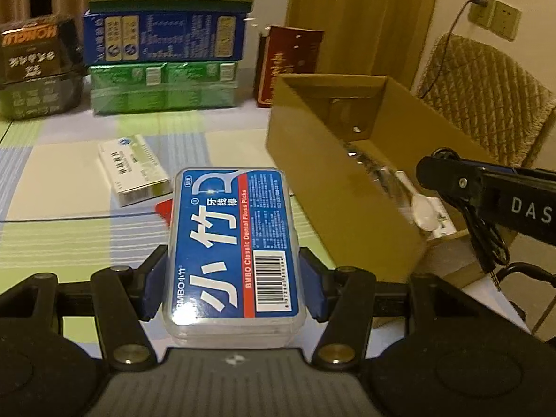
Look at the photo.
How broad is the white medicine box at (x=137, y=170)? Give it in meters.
Approx. 0.072 meters.
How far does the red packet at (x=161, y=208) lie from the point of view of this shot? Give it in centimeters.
Approx. 43.1 centimeters.
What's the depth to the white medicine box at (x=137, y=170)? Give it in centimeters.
Approx. 45.4 centimeters.
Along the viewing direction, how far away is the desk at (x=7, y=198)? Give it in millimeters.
Approx. 412 millimeters.
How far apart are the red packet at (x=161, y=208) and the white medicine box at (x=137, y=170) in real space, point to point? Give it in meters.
Approx. 0.066 meters.
